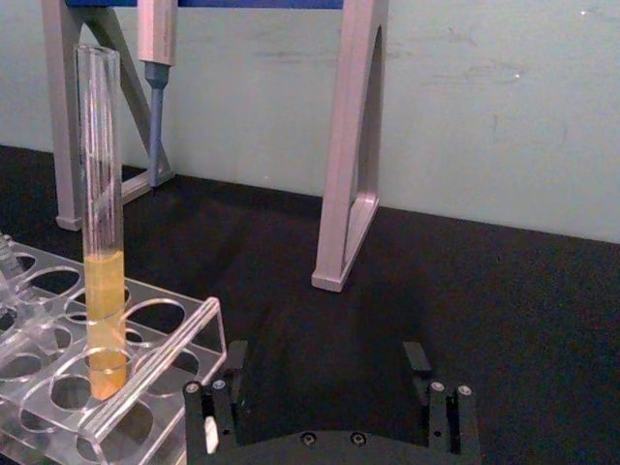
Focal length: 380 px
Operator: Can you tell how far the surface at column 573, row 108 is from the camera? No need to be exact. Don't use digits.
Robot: thirty-five centimetres
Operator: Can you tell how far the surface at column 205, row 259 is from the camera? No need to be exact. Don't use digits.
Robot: thirty-five centimetres
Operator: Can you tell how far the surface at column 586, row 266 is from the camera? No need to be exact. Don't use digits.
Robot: thirty-five centimetres
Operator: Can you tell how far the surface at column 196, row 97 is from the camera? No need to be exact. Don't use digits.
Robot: forty-seven centimetres
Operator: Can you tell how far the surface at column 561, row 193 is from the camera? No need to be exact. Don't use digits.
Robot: thirty-eight centimetres
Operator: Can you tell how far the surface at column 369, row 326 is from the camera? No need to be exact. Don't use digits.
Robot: twenty-eight centimetres
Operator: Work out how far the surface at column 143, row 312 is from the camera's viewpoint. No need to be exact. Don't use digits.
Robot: twenty-eight centimetres
